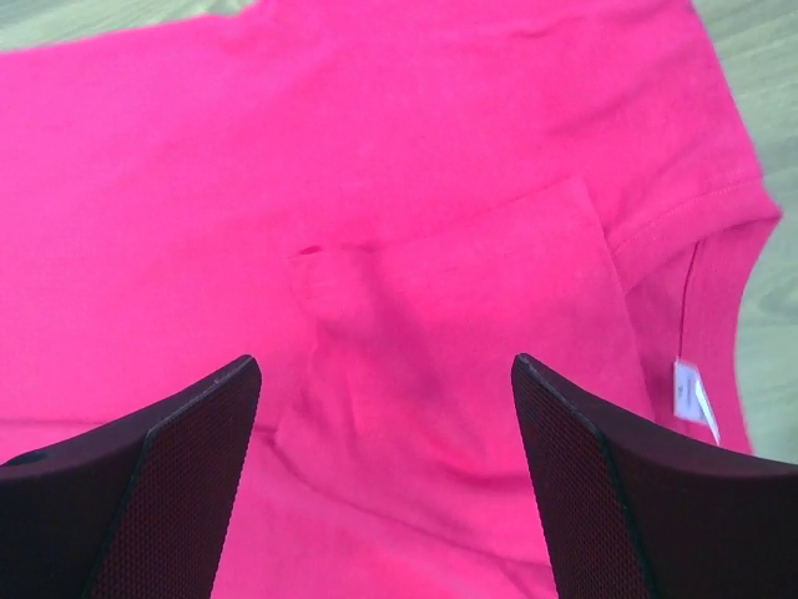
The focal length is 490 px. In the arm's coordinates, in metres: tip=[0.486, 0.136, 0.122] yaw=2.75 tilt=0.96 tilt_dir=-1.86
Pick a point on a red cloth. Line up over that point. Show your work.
Red cloth: pixel (380, 199)
Spot straight below the gripper: (419, 356)
Error right in the picture ≈ -0.019 m
Error up in the picture ≈ 0.082 m
Picture right, in the arm's axes = (cos(yaw), sin(yaw)) = (cos(2.75), sin(2.75)) = (-0.924, 0.382)
Picture up, in the arm's axes = (-sin(yaw), cos(yaw)) = (-0.382, -0.924)
Move = error right × picture right + error up × picture up = -0.019 × (-0.924, 0.382) + 0.082 × (-0.382, -0.924) = (-0.014, -0.083) m
Target = tip + move = (0.486, 0.136) + (-0.014, -0.083) = (0.472, 0.053) m
Distance to move = √((-0.014)² + (-0.083)²) = 0.084 m
Already lined up (within 0.02 m)? 0.084 ≥ 0.02, so no
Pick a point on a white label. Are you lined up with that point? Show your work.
White label: pixel (691, 402)
Spot straight below the gripper: (419, 356)
Error right in the picture ≈ 0.128 m
Error up in the picture ≈ -0.022 m
Picture right, in the arm's axes = (cos(yaw), sin(yaw)) = (cos(2.75), sin(2.75)) = (-0.924, 0.382)
Picture up, in the arm's axes = (-sin(yaw), cos(yaw)) = (-0.382, -0.924)
Move = error right × picture right + error up × picture up = 0.128 × (-0.924, 0.382) + (-0.022) × (-0.382, -0.924) = (-0.110, 0.069) m
Target = tip + move = (0.486, 0.136) + (-0.110, 0.069) = (0.376, 0.205) m
Distance to move = √((-0.110)² + 0.069²) = 0.130 m
Lined up (within 0.02 m)? 0.130 ≥ 0.02, so no
